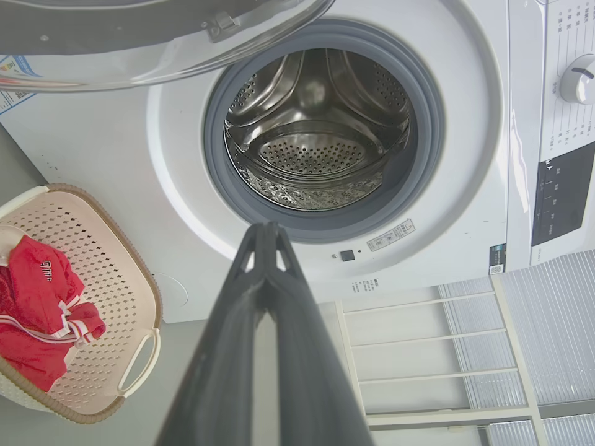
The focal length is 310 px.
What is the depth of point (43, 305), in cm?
40.5
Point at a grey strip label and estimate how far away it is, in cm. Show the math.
Location: (406, 228)
Edges: (369, 248), (413, 224)
Size in pixels = sqrt((413 - 369)**2 + (248 - 224)**2) = 50 px
Actual size ~ 8.4 cm
Distance = focal length * actual size / size in pixels = 310 * 8.4 / 50 = 52.1 cm
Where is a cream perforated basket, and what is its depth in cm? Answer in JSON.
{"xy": [56, 212], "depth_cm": 46.8}
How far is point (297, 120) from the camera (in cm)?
80.2
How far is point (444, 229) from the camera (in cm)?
48.2
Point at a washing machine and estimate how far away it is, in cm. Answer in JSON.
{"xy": [453, 161], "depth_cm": 43.1}
